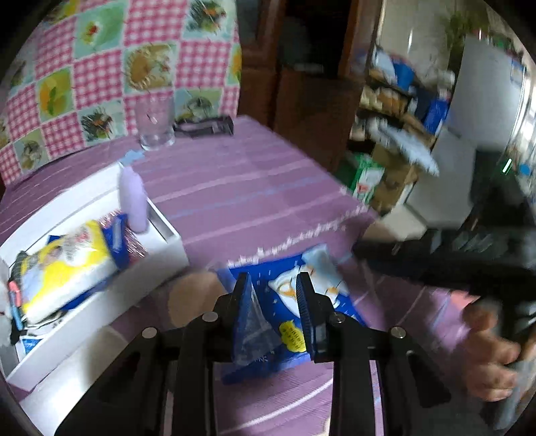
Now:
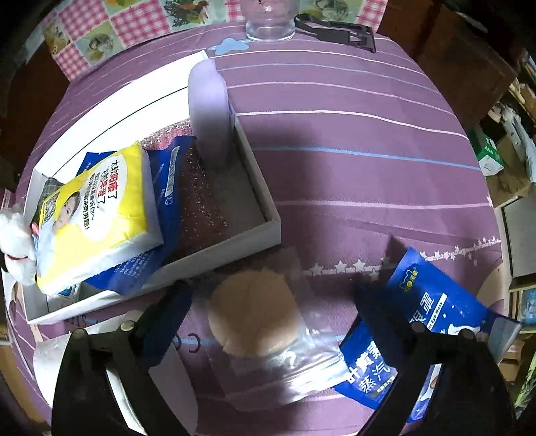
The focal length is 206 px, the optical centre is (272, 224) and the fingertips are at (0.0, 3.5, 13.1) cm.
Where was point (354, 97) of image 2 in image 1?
[221, 172]
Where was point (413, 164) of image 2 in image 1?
[267, 195]
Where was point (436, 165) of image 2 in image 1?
[286, 189]
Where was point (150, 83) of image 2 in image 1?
[85, 188]
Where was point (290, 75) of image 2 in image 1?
[176, 172]
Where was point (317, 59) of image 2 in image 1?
[192, 155]
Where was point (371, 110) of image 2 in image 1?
[233, 176]
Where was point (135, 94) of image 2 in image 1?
[75, 197]
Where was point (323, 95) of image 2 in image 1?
[199, 178]
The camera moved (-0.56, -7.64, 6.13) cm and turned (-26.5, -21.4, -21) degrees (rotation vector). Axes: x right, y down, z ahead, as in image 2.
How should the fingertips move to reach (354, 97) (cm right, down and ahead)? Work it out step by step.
Same point in image 1: (221, 172)
Lens distortion: too large to triangulate
Estimated depth ≈ 16.0 cm
Right of the camera ≈ 8.0 cm
Down from the camera ≈ -12.4 cm
From the fingertips = (right, down, depth) − fingertips = (8.0, -12.4, 16.0) − (0.0, 3.5, 13.1) = (8.0, -15.9, 2.9) cm
Between the fingers? no
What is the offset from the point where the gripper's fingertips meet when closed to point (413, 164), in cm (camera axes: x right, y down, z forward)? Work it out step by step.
Same point in image 1: (267, 195)
Lens distortion: too large to triangulate
Estimated depth ≈ 13.8 cm
Right of the camera ≈ 11.8 cm
Down from the camera ≈ -5.1 cm
From the fingertips = (right, down, depth) − fingertips = (11.8, -5.1, 13.8) − (0.0, 3.5, 13.1) = (11.8, -8.6, 0.7) cm
Between the fingers? no
